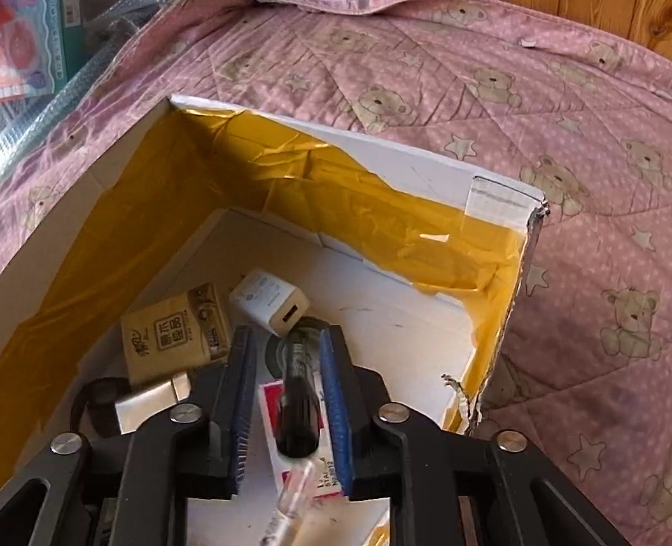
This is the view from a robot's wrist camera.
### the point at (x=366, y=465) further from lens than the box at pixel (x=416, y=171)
no

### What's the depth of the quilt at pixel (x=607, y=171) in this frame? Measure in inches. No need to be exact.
11 inches

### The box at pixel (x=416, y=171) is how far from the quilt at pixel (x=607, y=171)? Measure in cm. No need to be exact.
25 centimetres

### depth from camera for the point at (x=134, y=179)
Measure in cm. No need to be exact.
22 centimetres

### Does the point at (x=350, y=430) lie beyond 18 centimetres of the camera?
no

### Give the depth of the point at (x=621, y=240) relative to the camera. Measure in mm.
252 millimetres

